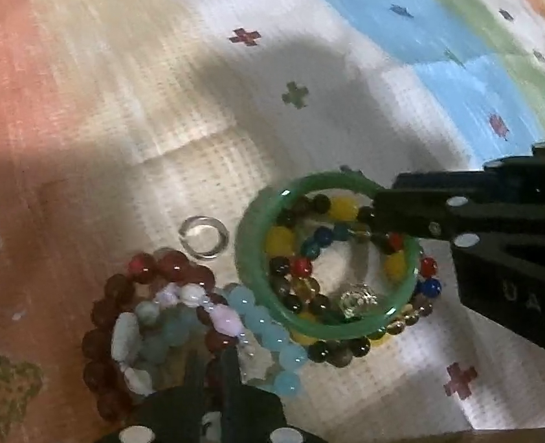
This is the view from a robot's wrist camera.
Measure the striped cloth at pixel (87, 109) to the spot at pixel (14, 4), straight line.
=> About 14 cm, straight-line.
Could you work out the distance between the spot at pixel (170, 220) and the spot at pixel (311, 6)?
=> I get 19 cm.
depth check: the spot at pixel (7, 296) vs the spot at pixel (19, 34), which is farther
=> The spot at pixel (19, 34), it's more distant.
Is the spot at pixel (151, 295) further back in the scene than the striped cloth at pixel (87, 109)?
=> no
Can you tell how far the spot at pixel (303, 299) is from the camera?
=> I'd estimate 17 cm.
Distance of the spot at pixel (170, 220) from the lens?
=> Looks like 18 cm.
